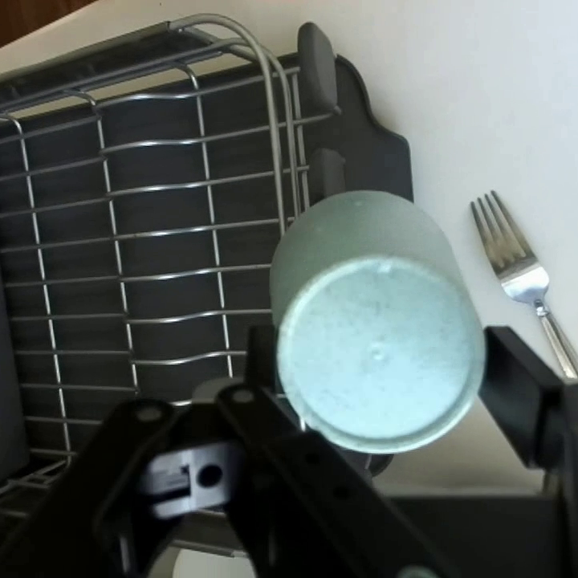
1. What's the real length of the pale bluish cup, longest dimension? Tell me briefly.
7.7 centimeters end to end.
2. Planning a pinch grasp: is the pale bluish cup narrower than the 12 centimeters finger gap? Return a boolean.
true
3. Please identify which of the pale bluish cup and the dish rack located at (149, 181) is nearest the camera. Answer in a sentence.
The pale bluish cup is in front.
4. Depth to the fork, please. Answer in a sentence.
The depth is 37.8 centimeters.
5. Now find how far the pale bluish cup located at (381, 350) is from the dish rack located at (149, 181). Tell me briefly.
~33.3 centimeters
